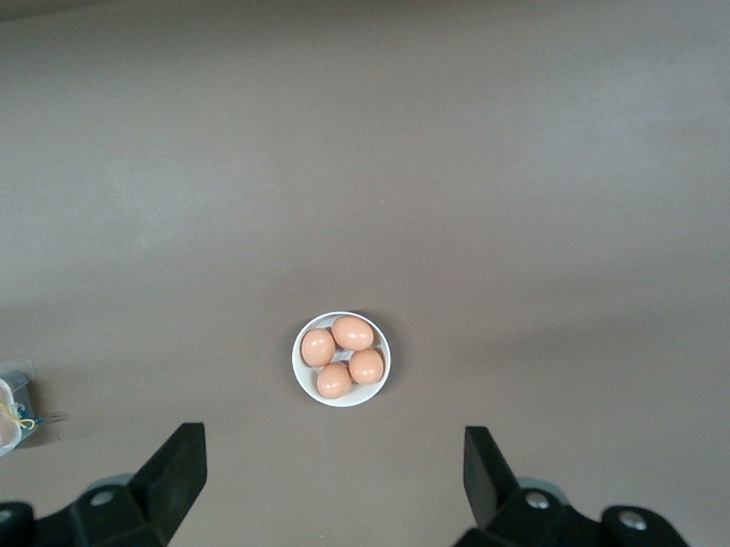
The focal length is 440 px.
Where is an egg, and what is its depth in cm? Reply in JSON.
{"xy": [354, 335], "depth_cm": 52.7}
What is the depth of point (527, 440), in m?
0.58
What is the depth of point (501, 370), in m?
0.57
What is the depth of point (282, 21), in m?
0.53
